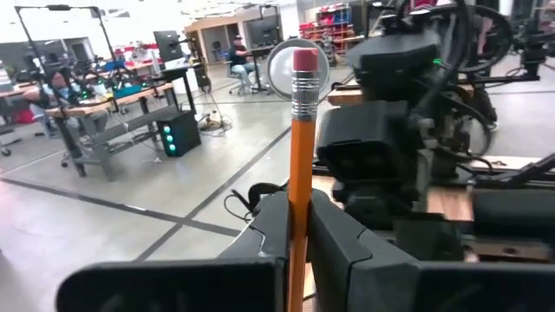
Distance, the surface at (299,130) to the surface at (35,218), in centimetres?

roughly 354.6 centimetres

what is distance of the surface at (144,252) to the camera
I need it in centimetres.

roughly 200.4 centimetres

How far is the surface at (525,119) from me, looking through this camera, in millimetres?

roughly 3128 millimetres

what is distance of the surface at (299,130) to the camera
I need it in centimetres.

roughly 8.9 centimetres

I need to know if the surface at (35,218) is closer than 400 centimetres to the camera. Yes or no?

yes

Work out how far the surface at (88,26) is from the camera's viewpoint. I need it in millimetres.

roughly 3684 millimetres

